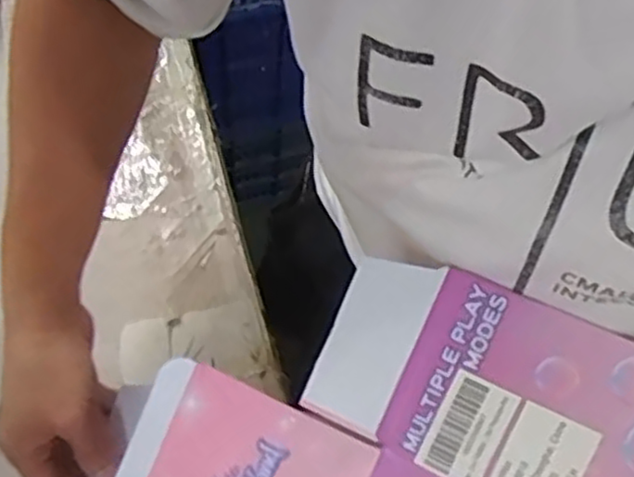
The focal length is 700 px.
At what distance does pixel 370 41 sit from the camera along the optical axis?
25.0cm

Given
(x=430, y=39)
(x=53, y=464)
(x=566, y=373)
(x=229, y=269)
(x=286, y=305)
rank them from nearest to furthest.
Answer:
(x=430, y=39) < (x=566, y=373) < (x=53, y=464) < (x=229, y=269) < (x=286, y=305)

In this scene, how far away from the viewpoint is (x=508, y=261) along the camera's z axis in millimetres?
328

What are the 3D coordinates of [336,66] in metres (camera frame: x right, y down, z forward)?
(0.007, -0.065, 0.265)

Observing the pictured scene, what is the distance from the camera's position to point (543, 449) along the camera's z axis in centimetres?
33.7

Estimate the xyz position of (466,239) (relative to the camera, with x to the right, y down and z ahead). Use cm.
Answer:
(6.7, 0.0, 33.0)

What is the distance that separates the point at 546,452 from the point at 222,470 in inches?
5.93

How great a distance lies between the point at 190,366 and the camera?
35.1 centimetres

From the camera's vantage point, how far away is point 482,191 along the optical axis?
12.19 inches

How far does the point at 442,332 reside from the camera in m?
0.338

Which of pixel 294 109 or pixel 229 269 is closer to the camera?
pixel 229 269

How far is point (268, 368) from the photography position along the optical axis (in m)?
0.511

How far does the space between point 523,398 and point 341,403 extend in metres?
0.082

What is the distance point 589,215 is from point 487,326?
71 mm

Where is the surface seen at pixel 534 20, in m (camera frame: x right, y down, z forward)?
(0.063, -0.064, 0.214)

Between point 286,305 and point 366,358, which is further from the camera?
point 286,305

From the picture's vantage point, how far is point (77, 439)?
1.260 ft

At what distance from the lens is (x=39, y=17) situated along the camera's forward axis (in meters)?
0.334

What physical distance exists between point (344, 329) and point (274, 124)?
2.646 feet

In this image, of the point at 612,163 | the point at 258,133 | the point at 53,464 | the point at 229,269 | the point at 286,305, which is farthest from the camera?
the point at 258,133

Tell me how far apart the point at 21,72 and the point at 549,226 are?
262 millimetres

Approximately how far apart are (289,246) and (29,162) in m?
0.310
